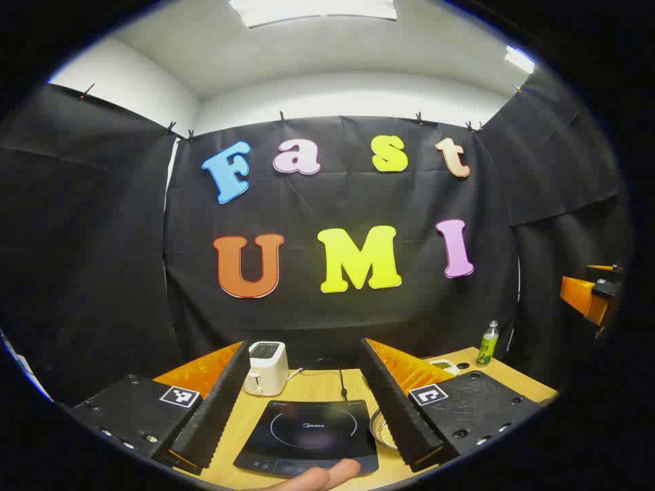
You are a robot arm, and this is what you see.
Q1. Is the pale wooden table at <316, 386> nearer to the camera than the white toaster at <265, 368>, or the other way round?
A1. the white toaster

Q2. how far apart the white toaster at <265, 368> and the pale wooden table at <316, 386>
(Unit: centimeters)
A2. around 23.5 centimeters

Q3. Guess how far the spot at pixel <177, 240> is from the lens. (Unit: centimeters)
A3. around 85.0 centimeters

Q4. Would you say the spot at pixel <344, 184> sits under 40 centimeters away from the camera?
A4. no

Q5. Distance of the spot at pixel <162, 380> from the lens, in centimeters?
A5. around 6.5 centimeters

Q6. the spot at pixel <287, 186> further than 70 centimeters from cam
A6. yes

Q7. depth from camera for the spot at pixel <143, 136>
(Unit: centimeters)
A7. around 64.6 centimeters

